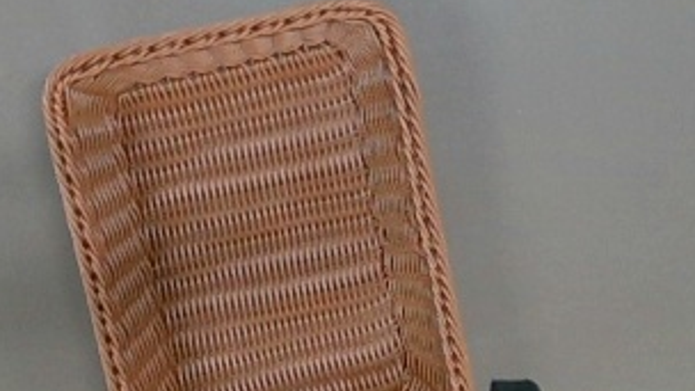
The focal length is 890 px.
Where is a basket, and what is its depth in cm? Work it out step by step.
Location: (245, 174)
Edge pixels: (89, 300), (439, 228)
Apparent size = √((439 - 89)² + (300 - 228)²) = 357 px
Real size ≈ 24.3 cm
Distance = focal length × real size / apparent size = 890 × 24.3 / 357 = 60.6 cm
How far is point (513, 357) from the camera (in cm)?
66.7
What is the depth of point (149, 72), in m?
0.63
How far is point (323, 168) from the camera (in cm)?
64.9
